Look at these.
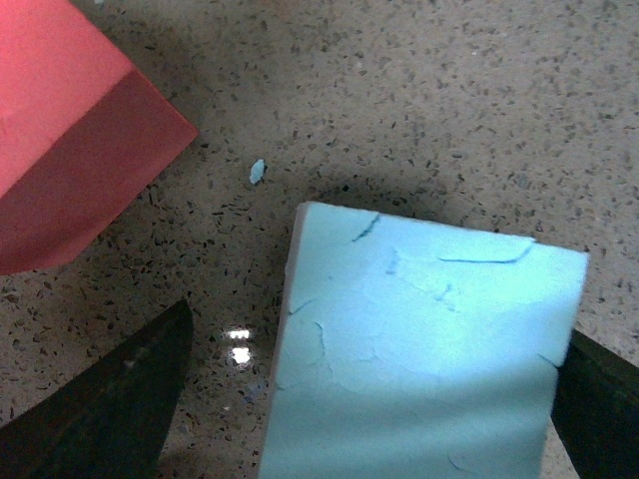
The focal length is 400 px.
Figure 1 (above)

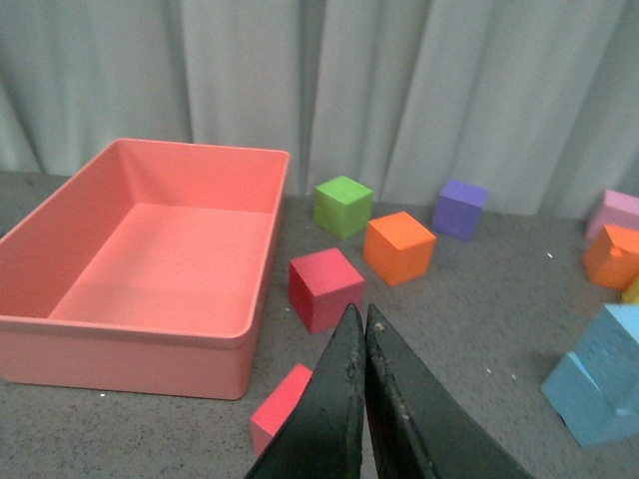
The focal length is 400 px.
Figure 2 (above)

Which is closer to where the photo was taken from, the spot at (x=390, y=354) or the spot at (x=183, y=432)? the spot at (x=390, y=354)
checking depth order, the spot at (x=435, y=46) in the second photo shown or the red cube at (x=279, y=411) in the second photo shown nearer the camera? the red cube at (x=279, y=411) in the second photo shown
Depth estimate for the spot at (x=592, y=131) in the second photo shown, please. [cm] 59.4cm
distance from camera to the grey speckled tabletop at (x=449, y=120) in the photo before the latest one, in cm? 13.5cm
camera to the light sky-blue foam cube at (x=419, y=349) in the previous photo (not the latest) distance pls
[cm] 7.9cm
